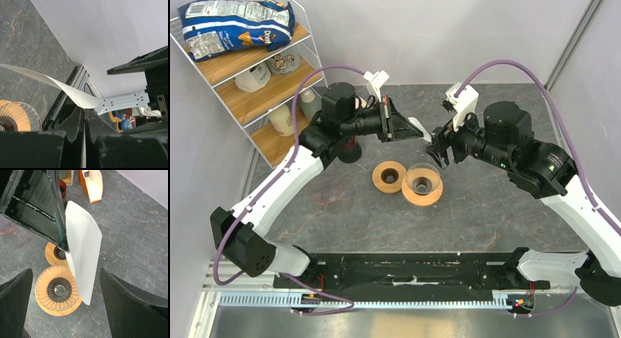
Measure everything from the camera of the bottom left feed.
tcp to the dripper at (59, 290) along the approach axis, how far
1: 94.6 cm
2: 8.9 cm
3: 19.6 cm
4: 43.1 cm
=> 2: 8.9 cm
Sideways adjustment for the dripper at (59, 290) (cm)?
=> 1.9 cm to the left.
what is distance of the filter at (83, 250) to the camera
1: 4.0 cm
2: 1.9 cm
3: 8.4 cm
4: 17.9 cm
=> 4: 17.9 cm
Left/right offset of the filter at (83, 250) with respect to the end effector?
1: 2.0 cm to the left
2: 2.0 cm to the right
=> 2: 2.0 cm to the right
